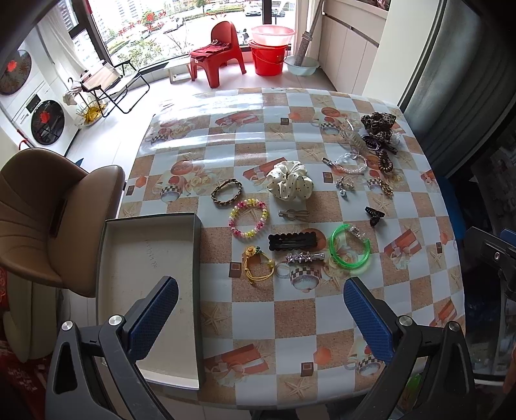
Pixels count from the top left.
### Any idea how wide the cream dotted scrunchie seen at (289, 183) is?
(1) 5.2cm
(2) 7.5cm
(2)

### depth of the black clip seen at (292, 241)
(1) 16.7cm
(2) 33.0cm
(2)

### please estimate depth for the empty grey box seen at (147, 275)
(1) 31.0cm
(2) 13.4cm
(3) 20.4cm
(1)

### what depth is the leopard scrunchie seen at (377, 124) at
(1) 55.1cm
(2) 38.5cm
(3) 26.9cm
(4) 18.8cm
(2)

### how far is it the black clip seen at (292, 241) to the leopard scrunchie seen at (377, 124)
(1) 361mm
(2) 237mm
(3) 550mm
(1)

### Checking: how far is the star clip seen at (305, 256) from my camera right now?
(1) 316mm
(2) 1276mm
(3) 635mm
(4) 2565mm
(1)

